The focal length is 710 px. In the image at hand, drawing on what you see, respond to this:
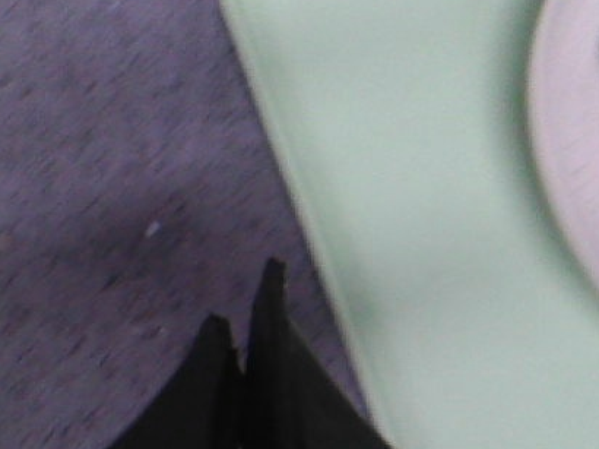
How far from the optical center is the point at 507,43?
29.2cm

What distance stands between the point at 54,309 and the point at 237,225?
0.072 m

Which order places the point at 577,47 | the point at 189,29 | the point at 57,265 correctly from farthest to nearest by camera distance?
the point at 577,47
the point at 189,29
the point at 57,265

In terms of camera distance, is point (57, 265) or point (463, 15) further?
point (463, 15)

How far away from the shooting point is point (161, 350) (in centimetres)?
25.7

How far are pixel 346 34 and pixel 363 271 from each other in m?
0.094

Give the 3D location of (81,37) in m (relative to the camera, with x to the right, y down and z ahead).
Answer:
(-0.084, -0.072, 0.269)

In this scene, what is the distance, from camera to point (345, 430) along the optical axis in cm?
8.2

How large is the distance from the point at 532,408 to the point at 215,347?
0.200m

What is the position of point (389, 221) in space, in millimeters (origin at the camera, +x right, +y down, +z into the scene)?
(34, -1, 275)

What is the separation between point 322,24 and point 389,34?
2.7 cm

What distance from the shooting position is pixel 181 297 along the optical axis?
0.260m

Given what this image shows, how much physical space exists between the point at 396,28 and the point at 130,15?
105mm

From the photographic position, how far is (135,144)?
26.6 cm

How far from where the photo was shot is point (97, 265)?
0.846 ft

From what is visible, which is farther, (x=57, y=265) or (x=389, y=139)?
(x=389, y=139)

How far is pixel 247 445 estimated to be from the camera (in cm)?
10.3

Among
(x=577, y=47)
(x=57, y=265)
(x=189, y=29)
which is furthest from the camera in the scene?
(x=577, y=47)

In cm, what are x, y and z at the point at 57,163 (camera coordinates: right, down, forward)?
(-9.0, -2.3, 26.1)

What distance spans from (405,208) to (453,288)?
0.035 meters

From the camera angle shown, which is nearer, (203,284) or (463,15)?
(203,284)

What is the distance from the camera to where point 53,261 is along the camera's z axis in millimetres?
256

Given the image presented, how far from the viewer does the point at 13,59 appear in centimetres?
26.4
